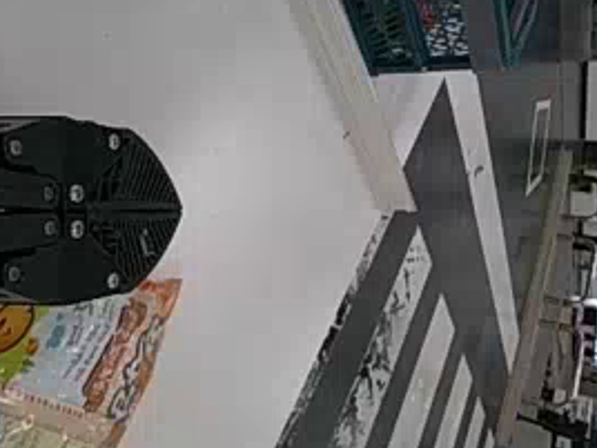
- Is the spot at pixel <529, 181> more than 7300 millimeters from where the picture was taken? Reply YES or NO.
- NO
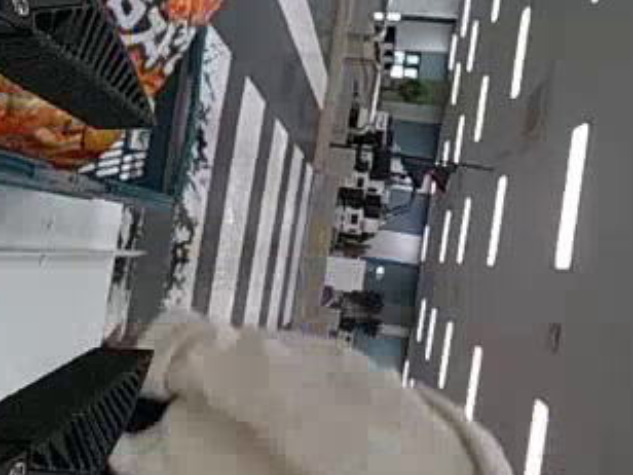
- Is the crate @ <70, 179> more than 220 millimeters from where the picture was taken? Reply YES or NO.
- YES
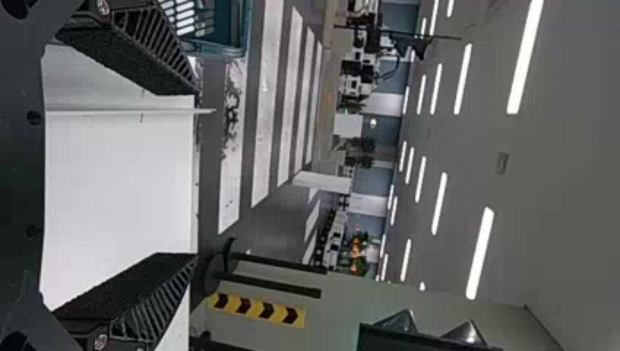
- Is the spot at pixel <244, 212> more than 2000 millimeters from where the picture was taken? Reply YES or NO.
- YES
